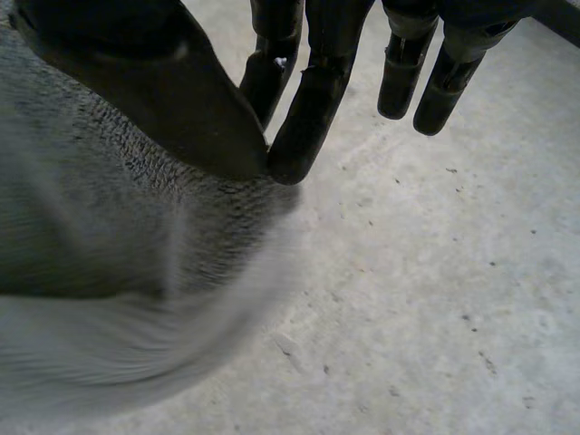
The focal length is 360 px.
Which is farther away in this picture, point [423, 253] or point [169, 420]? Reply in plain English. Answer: It's point [423, 253].
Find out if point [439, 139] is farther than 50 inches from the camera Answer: no
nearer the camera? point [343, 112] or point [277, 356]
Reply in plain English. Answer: Should be point [277, 356].
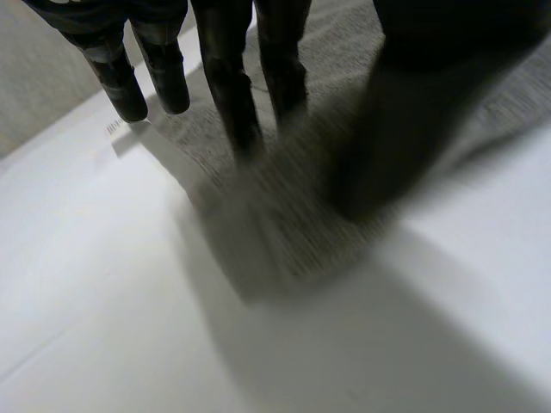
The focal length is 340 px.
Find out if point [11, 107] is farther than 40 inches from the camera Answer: no
